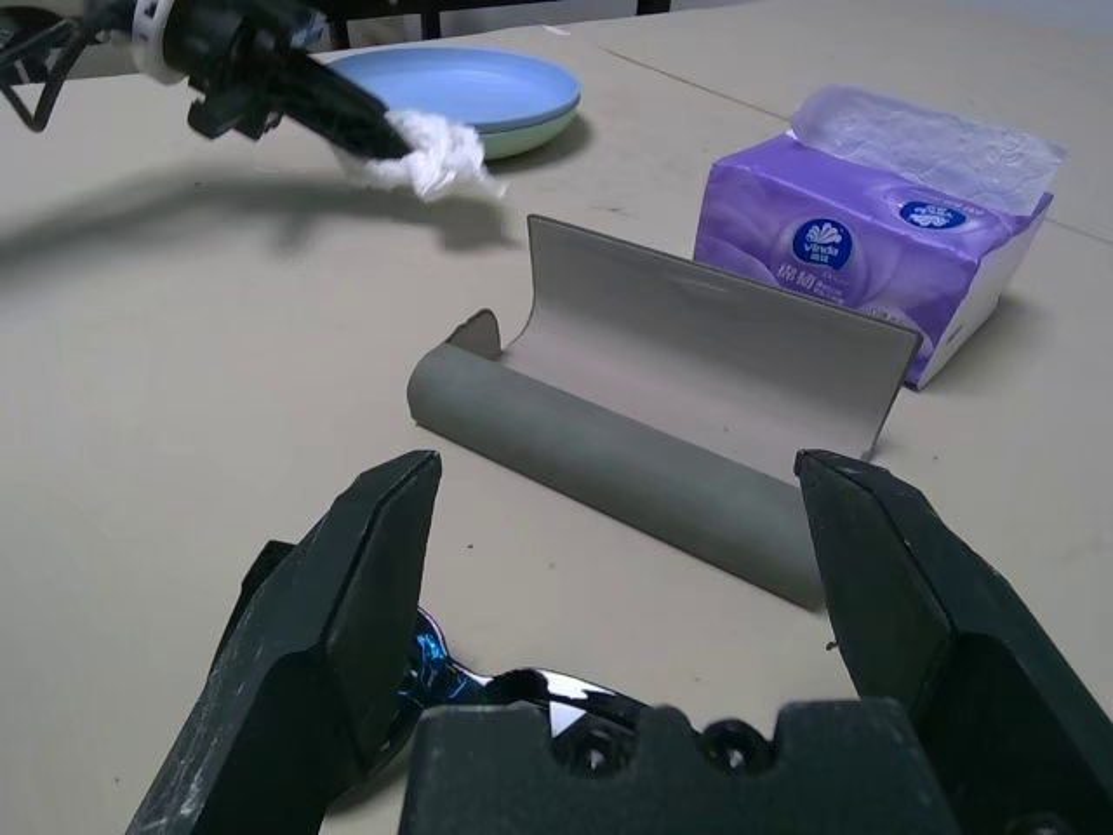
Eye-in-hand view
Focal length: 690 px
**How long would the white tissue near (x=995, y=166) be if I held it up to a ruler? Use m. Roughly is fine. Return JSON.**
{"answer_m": 0.11}

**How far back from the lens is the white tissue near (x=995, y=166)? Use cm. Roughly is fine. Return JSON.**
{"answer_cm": 27}

